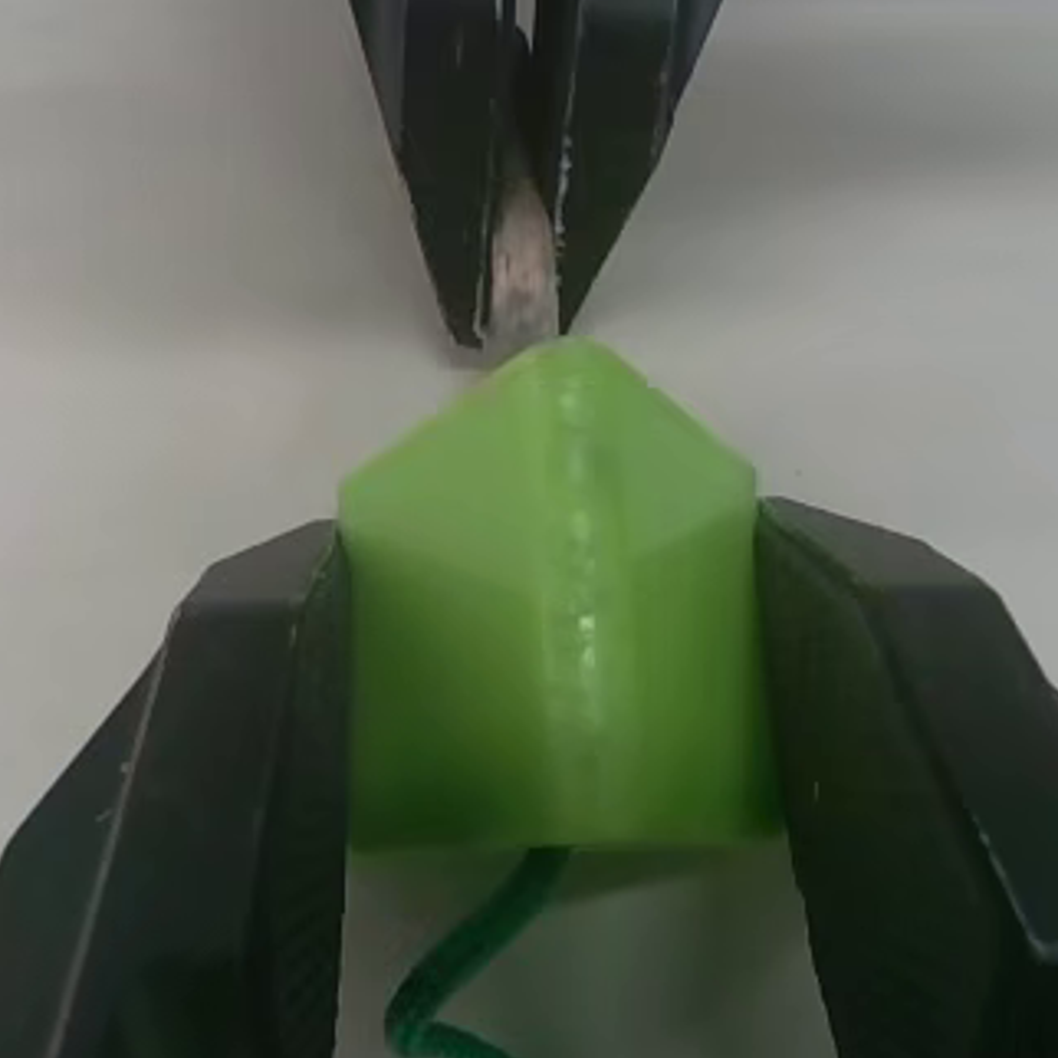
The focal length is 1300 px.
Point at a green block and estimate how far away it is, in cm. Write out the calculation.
Location: (550, 540)
Endpoints: (545, 347), (565, 843)
Span in the image = √((565 - 545)² + (843 - 347)²) = 496 px
Real span ≈ 3.2 cm
Distance = focal length × real span / span in the image = 1300 × 3.2 / 496 = 8.4 cm
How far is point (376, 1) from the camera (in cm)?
9.3
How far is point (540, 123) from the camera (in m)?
0.102
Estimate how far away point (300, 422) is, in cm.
10.5
